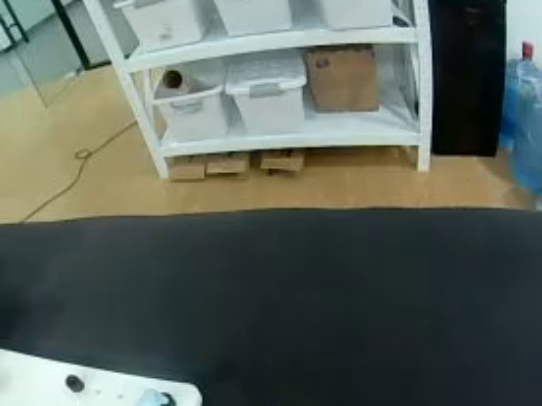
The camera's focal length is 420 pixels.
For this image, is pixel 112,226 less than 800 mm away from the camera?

yes

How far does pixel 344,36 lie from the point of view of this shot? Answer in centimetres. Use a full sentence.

The depth of pixel 344,36 is 132.7 cm.

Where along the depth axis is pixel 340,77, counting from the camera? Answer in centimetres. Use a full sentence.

Pixel 340,77 lies at roughly 160.4 cm from the camera.

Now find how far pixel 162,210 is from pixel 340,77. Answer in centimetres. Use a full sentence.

The 3D distance between pixel 340,77 and pixel 162,210 comes to 91.7 cm.

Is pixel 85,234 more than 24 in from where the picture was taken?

no

